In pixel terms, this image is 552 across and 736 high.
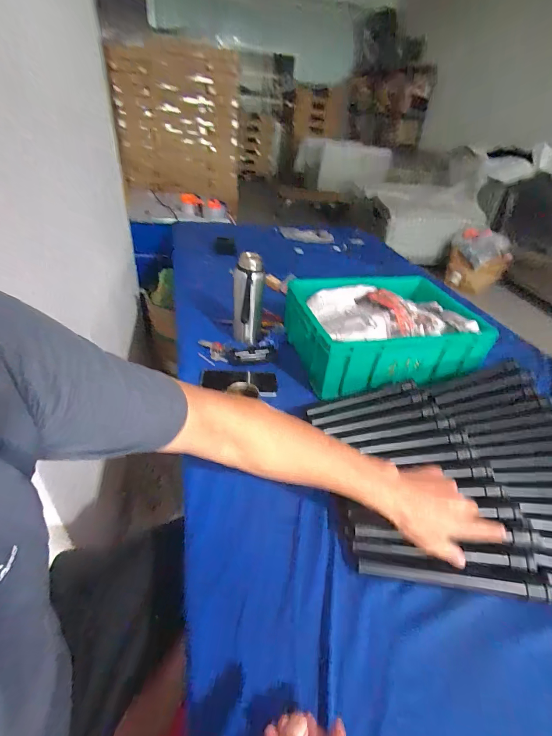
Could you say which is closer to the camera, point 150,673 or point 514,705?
point 514,705

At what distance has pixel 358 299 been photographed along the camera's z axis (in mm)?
859

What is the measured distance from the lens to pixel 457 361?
0.730 meters

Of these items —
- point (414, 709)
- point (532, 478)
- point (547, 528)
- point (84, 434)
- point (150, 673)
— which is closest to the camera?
point (84, 434)

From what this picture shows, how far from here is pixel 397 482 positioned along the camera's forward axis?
16.55 inches

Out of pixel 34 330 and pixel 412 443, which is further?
pixel 412 443

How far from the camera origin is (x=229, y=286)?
122.9cm

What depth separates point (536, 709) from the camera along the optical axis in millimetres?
369

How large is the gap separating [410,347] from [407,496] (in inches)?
13.90

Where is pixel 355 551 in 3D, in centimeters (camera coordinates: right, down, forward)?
(10.9, 25.0, 47.7)

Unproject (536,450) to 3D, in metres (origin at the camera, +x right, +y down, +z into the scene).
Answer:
(0.452, 0.142, 0.603)

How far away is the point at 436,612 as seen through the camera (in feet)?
1.412

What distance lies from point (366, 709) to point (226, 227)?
159.7cm

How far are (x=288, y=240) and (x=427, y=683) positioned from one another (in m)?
1.459

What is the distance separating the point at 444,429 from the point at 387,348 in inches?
6.98

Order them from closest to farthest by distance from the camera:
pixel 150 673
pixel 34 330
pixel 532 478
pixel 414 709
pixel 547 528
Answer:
pixel 34 330 < pixel 414 709 < pixel 150 673 < pixel 547 528 < pixel 532 478

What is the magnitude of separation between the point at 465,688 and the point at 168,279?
129.6cm

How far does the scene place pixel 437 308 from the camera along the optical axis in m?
0.853

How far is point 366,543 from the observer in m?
0.477

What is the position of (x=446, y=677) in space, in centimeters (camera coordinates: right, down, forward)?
(18.9, 34.3, 38.8)

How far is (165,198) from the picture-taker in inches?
64.54

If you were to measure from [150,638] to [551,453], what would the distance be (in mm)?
689

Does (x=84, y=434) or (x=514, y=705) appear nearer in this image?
(x=84, y=434)
